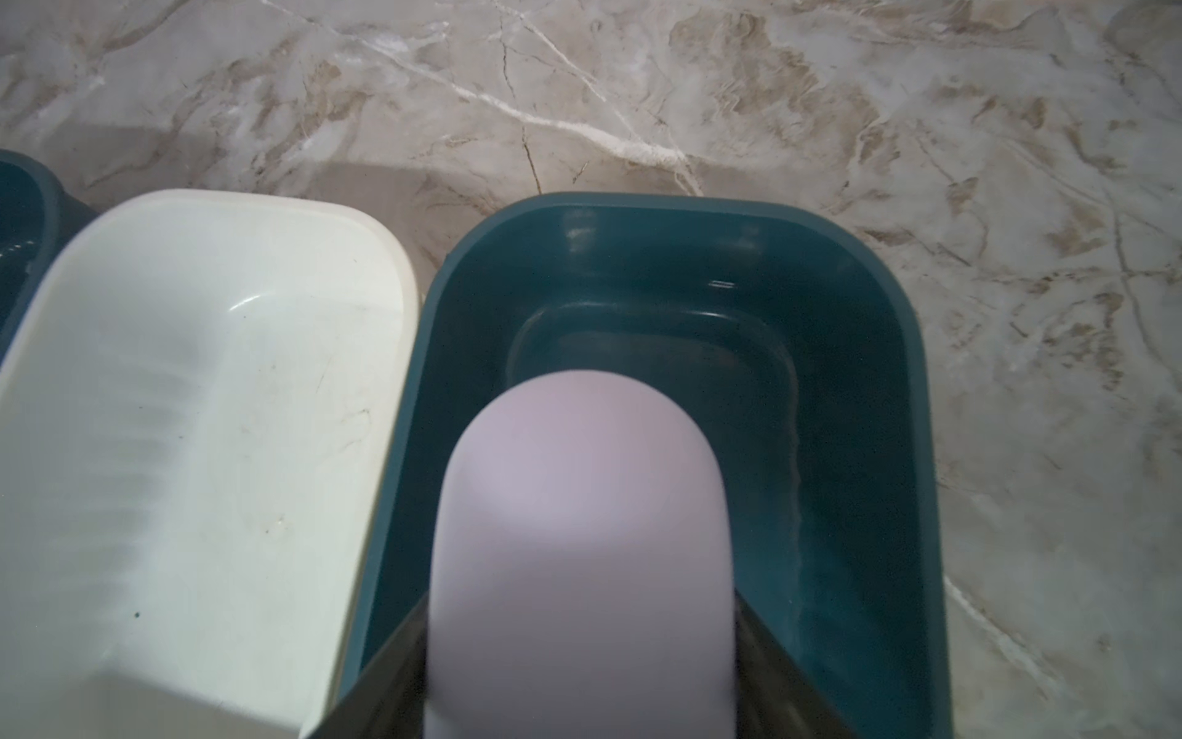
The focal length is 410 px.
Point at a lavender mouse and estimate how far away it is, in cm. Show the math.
Pixel: (576, 512)
Endpoints: (432, 554), (731, 554)
Size in the image = 731 - 432 = 299 px
Actual size ≈ 5.2 cm
Depth = focal length * actual size / size in the image = 410 * 5.2 / 299 = 7.1 cm
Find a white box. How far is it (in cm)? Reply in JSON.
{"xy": [192, 384], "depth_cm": 21.2}
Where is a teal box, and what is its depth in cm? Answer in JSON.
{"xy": [639, 211], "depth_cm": 15.0}
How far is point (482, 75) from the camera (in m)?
0.250
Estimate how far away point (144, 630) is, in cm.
19.3
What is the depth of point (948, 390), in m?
0.185
